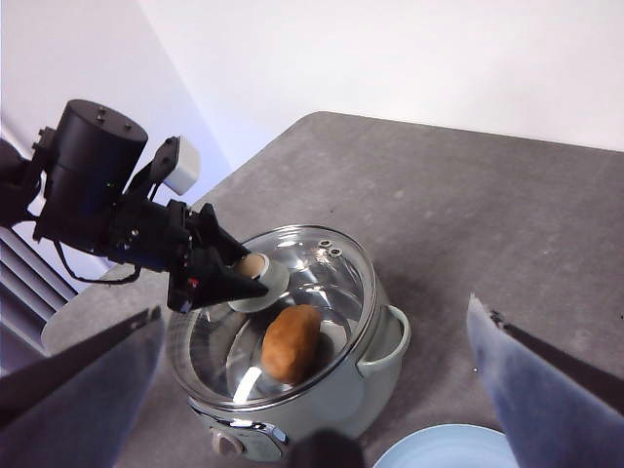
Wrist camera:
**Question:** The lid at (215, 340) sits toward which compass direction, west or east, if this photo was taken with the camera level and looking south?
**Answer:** east

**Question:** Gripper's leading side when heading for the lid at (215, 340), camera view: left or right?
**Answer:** left

